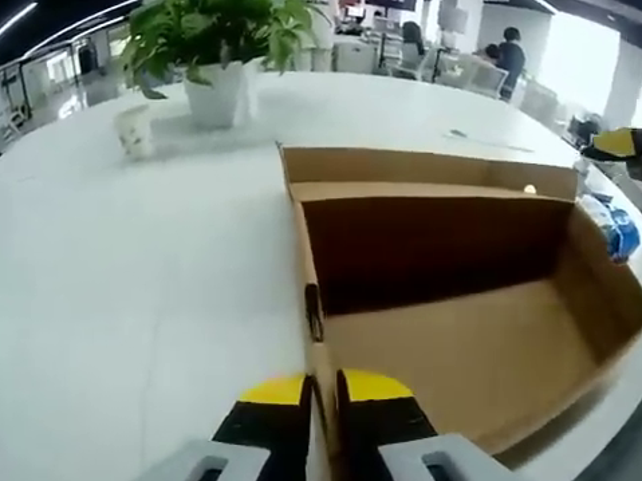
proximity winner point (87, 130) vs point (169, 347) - Point (169, 347)
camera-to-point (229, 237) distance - 27.0 cm
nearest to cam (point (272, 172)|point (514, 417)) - Point (514, 417)
